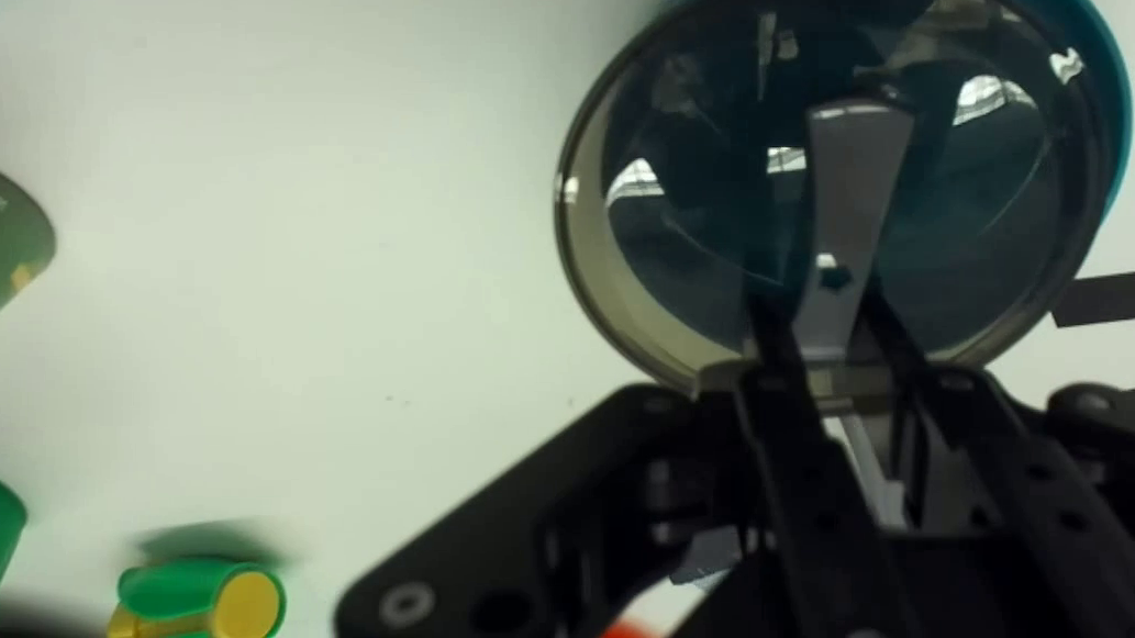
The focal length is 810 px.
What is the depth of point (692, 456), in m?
0.119
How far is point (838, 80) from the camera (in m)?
0.146
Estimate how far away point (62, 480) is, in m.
0.312
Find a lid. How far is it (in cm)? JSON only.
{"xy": [843, 112], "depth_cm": 14.0}
